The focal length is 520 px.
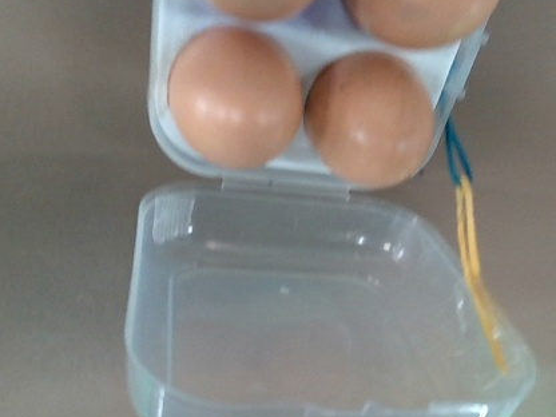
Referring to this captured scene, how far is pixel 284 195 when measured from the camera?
21.5 cm

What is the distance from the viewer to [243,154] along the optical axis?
0.175 meters

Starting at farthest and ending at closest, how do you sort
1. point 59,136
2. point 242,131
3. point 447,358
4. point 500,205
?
point 500,205, point 447,358, point 59,136, point 242,131

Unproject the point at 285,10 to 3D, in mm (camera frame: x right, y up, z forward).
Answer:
(2, 56, 154)

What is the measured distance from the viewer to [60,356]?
0.836 ft

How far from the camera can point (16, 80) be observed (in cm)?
18.1

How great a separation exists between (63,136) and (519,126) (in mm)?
186

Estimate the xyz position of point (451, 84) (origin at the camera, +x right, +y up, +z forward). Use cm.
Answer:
(6.5, 4.6, 19.7)

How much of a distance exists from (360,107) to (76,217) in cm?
12.2

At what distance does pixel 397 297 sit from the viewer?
0.752 ft

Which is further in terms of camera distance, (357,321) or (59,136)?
(357,321)

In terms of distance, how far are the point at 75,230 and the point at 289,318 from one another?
0.320ft

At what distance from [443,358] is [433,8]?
13.9 cm

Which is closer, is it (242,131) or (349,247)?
(242,131)

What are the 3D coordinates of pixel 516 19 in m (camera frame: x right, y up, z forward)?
(0.090, 0.071, 0.200)

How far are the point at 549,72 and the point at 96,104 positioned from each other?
178 mm

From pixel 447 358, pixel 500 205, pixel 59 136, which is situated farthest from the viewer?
pixel 500 205

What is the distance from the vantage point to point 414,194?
0.239 meters

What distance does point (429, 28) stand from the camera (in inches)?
6.20

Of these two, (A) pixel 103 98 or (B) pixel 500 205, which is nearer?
(A) pixel 103 98

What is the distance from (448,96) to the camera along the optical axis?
20.0 cm

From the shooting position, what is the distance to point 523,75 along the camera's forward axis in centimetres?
21.3

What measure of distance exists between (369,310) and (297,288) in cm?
3.4
